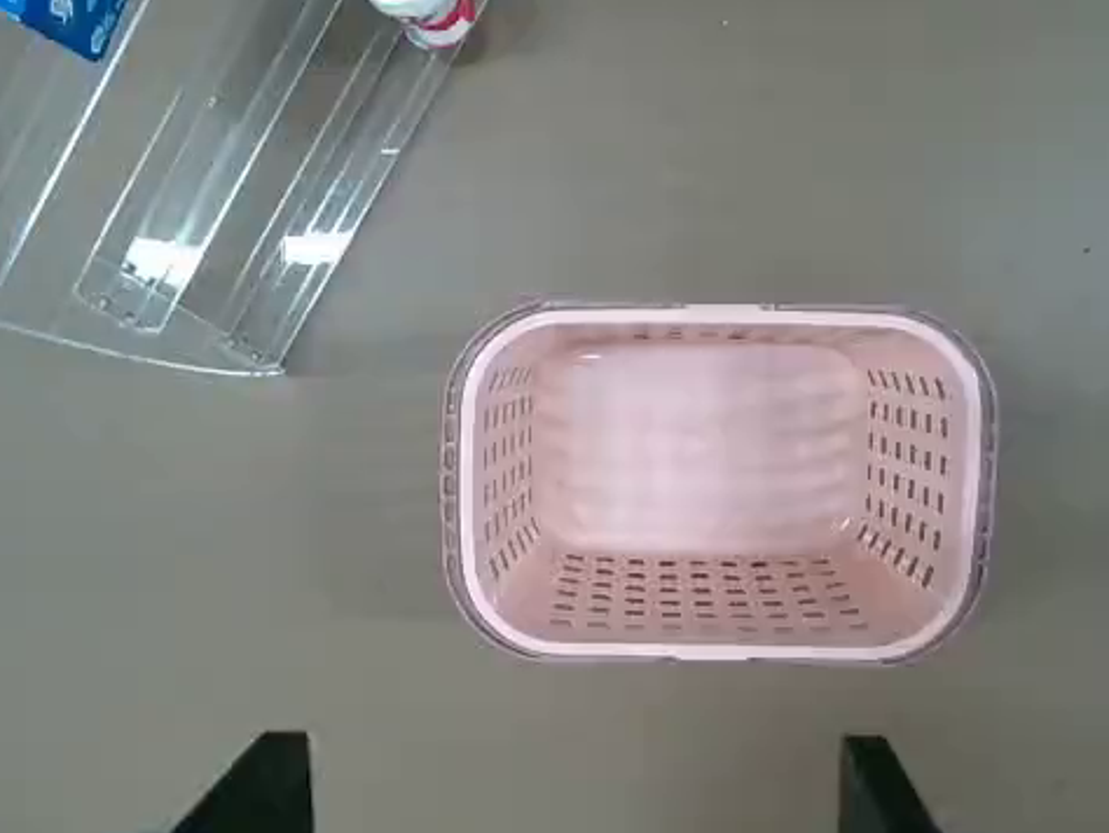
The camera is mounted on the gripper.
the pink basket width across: 0.197 metres
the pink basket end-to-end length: 0.300 metres
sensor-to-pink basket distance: 0.667 metres
